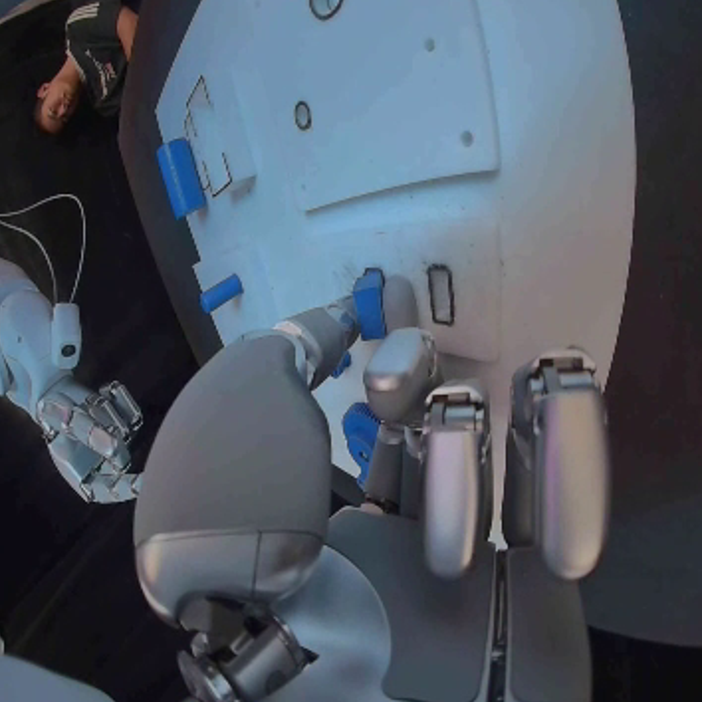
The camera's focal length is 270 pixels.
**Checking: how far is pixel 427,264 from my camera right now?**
11.8 centimeters

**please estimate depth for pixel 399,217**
12.4 centimeters

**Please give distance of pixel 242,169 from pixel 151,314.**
94.4 centimeters

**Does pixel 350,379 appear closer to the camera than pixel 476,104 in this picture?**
Nope

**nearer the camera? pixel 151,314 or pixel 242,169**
Pixel 242,169

